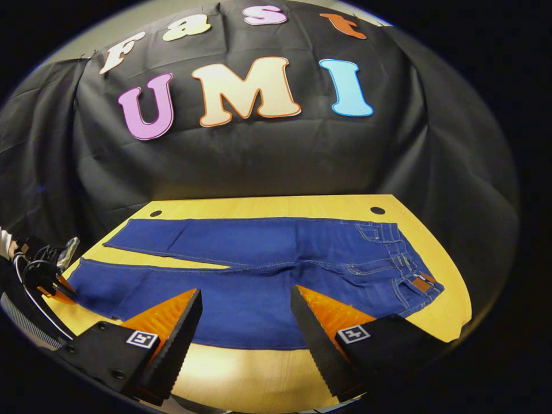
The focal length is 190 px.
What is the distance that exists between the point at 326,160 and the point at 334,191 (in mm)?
150

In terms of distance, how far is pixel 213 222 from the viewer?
1.713 feet

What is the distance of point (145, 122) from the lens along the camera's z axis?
1.595 ft

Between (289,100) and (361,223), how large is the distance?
0.50 metres

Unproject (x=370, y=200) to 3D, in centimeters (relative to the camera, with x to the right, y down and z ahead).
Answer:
(35.6, -3.0, 62.9)

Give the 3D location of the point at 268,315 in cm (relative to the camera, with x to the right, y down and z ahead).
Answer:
(-0.5, 19.9, 25.2)

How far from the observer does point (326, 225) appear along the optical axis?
0.47 meters

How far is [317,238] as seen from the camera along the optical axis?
16.90 inches

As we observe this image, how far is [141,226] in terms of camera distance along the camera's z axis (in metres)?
0.51

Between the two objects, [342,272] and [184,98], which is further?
[184,98]

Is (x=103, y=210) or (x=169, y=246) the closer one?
(x=169, y=246)

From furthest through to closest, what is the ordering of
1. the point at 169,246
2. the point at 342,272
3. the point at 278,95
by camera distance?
the point at 278,95 > the point at 169,246 > the point at 342,272

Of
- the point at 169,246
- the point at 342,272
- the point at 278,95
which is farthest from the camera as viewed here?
the point at 278,95

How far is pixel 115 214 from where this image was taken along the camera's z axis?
63.4 centimetres

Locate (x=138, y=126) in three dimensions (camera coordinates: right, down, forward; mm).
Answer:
(-499, -357, 486)

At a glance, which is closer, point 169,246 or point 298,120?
point 169,246

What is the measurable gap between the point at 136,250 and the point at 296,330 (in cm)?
46.3

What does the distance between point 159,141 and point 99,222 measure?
0.62m

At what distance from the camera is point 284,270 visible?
34.1cm

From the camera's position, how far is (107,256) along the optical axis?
1.150 ft

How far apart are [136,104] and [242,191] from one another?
59.2cm

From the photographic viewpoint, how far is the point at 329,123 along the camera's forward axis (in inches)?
23.06

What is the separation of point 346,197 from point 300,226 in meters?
0.28
